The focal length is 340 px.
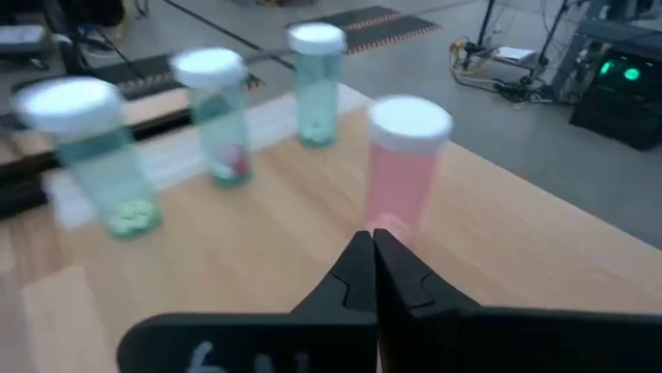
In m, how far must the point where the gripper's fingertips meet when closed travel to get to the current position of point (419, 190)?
0.028

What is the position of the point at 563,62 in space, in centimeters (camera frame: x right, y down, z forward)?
(159.6, -88.0, 232.4)

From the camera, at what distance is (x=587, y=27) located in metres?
2.107

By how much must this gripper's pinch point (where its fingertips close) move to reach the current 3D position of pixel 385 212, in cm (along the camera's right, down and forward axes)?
(0.9, -0.9, 2.4)

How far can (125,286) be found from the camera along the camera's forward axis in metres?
0.126

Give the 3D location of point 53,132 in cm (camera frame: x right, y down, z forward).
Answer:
(-9.1, -1.8, 10.7)

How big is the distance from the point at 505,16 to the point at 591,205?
2.123m

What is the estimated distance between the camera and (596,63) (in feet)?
7.200

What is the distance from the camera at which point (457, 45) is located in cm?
279.9

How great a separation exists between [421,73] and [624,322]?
2.875 meters

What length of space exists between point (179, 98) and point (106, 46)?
300.7 centimetres

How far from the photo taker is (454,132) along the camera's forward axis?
204.3 centimetres

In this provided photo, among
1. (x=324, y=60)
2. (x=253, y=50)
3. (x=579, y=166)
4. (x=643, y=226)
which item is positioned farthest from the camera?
(x=253, y=50)

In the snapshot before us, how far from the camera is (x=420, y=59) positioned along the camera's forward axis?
113.62 inches

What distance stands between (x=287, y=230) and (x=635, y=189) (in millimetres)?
2175

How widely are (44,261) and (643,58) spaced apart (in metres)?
2.656

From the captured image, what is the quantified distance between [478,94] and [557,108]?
0.532 m

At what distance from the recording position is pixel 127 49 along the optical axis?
282.3cm

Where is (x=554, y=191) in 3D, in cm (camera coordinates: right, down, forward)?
(109.2, 1.4, 165.5)

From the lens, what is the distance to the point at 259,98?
226.8 centimetres

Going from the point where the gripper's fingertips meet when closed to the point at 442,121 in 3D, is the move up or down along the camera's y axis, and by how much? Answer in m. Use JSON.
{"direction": "up", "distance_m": 0.039}

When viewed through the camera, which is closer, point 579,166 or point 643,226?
point 643,226

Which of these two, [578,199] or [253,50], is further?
[253,50]

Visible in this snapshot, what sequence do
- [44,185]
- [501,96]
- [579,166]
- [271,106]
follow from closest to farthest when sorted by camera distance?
[271,106] → [44,185] → [579,166] → [501,96]

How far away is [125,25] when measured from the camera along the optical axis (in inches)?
127.10

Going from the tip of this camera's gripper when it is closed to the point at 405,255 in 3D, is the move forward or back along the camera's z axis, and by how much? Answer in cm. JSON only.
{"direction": "back", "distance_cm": 2.5}

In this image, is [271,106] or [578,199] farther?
[578,199]
